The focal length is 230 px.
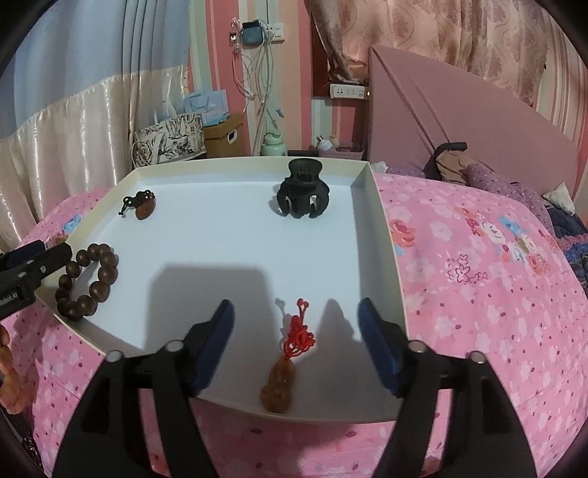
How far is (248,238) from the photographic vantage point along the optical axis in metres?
0.202

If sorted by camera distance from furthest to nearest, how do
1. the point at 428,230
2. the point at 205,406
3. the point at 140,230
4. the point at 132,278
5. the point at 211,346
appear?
the point at 140,230
the point at 428,230
the point at 132,278
the point at 205,406
the point at 211,346

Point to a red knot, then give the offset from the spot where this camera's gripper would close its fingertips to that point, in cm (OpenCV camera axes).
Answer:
(298, 341), offset (0.1, 2.2, -0.5)

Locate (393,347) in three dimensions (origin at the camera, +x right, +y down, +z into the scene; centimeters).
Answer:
(3.6, 3.9, 7.1)

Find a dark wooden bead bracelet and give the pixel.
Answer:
(88,281)

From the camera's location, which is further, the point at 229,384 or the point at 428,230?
the point at 428,230

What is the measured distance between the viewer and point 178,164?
0.874 ft

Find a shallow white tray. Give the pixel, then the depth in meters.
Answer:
[382,235], 0.165 meters

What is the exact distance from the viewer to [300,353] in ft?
0.411

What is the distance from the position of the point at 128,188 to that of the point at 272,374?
1.040 feet

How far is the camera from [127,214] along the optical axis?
244 millimetres

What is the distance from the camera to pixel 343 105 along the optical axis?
85.2cm

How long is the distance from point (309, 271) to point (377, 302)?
5.8 centimetres

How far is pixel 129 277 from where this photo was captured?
0.562 feet

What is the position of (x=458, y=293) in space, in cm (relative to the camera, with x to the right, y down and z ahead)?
(13.1, 4.1, 14.2)

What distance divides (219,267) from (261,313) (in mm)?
57

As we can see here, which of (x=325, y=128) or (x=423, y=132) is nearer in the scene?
(x=423, y=132)

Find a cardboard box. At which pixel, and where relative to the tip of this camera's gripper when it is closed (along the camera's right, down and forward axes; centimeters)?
(224, 136), offset (-26.6, -43.4, 63.6)

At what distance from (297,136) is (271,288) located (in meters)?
0.956

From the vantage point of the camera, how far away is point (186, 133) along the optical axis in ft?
1.914

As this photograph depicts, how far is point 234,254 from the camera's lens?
19.0cm
